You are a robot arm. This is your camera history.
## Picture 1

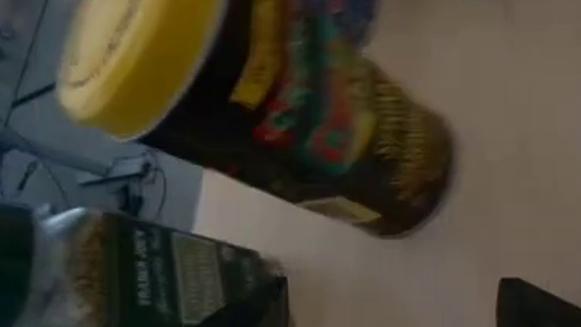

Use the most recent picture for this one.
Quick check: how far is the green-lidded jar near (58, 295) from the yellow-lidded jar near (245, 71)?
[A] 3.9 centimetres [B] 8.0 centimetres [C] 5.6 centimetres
[B]
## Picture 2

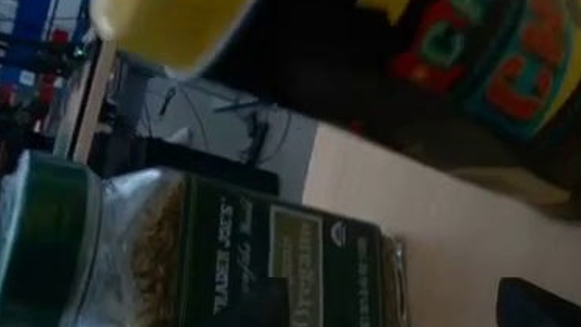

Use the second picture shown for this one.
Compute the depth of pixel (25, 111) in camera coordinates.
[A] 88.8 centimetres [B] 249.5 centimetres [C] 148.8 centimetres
[B]
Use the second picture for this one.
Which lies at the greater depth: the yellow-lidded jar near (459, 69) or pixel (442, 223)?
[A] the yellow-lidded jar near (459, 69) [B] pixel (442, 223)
[B]
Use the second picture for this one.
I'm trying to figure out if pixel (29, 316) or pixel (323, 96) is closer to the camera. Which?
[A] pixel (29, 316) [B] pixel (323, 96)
[B]
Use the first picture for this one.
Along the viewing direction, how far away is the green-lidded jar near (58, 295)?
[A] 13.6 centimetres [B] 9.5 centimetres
[A]
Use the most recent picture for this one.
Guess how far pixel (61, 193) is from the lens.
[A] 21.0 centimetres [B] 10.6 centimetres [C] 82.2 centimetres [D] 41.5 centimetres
[B]
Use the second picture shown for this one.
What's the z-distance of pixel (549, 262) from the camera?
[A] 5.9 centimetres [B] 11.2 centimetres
[B]
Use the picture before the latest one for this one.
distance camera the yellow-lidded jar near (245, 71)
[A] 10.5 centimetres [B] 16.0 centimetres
[A]
